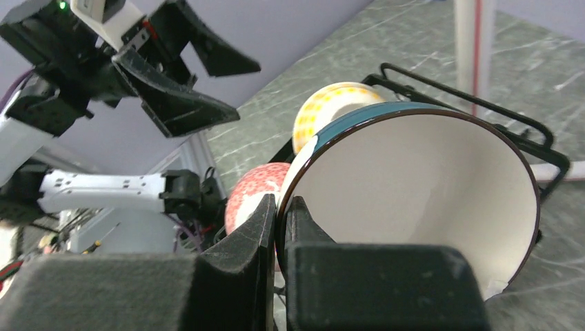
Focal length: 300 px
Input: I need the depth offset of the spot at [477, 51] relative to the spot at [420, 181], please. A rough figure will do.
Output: 78mm.
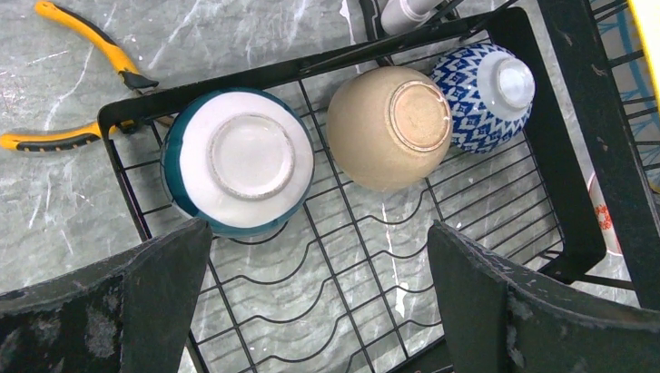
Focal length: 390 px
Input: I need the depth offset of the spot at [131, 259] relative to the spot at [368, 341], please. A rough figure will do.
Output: -274mm.
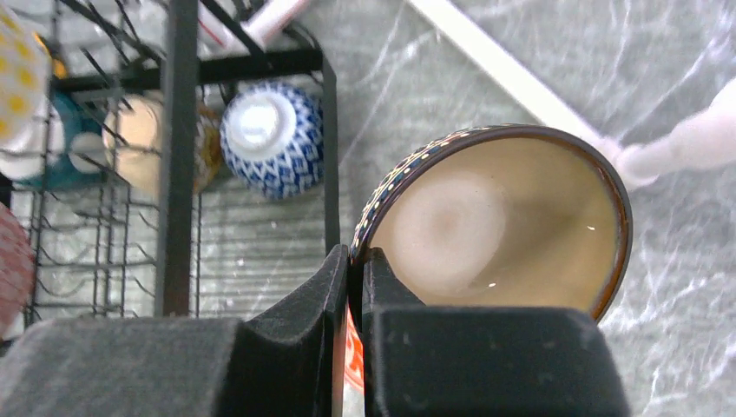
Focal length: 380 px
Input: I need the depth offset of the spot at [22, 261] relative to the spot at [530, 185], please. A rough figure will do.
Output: 63mm.
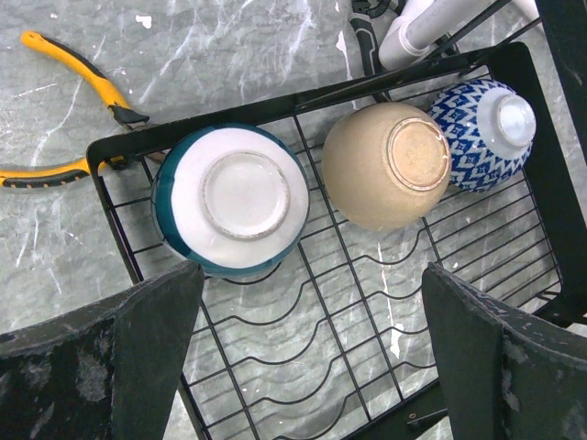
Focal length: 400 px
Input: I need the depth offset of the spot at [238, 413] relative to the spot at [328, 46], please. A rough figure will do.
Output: -56mm.
